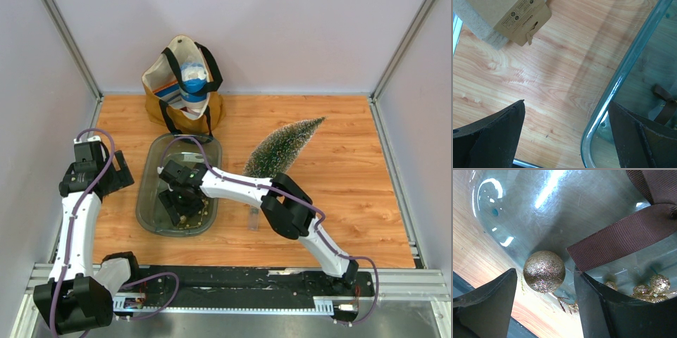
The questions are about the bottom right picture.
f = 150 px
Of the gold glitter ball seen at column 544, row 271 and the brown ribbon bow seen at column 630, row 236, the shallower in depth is the brown ribbon bow.
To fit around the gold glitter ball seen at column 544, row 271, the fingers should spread 0.039 m.
